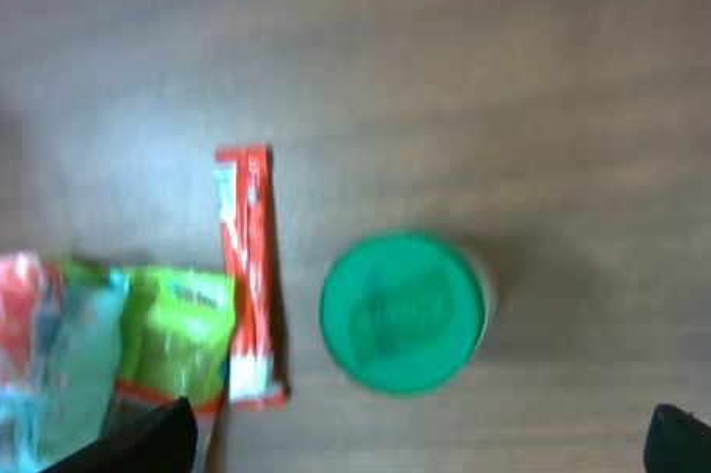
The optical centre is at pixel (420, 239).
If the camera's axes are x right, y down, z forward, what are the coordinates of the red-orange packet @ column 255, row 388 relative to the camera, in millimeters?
(-95, 86, 294)
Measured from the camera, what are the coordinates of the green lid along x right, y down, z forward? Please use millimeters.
(-7, 23, 197)
